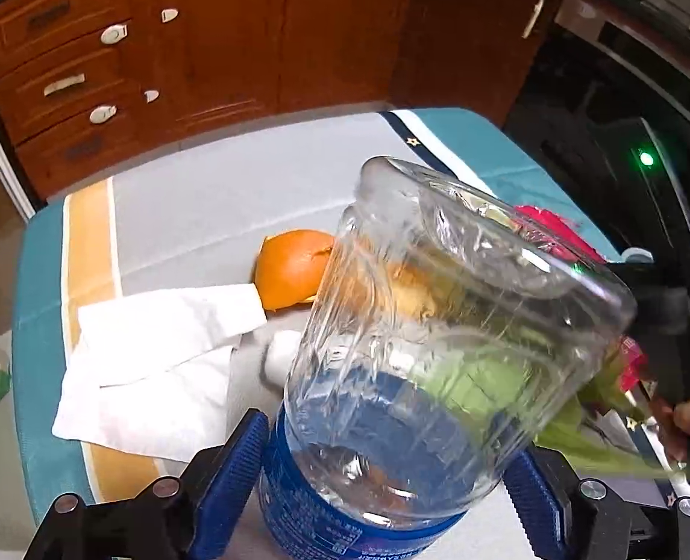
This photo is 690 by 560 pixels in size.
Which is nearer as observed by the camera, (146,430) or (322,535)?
(322,535)

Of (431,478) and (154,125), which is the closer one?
(431,478)

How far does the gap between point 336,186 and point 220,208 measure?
104mm

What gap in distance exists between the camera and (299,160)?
34.8cm

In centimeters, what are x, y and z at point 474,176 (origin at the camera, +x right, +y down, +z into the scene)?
(13.5, -11.3, 36.9)

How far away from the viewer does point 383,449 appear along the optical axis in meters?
0.08

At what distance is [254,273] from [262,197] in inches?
3.27

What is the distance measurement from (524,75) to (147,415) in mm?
952

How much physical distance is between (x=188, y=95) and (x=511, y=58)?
0.86 meters

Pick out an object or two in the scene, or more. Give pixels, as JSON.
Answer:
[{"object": "clear plastic bottle", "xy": [448, 351]}]

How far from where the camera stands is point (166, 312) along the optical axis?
0.21m

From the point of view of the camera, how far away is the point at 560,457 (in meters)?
0.08

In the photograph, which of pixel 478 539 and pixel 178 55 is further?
pixel 178 55

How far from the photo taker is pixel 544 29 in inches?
23.87

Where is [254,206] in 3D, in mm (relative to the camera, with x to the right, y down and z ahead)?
(-77, -63, 305)

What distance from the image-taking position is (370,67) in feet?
3.66

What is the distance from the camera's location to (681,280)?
10.9 centimetres

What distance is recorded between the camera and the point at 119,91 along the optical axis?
770 millimetres
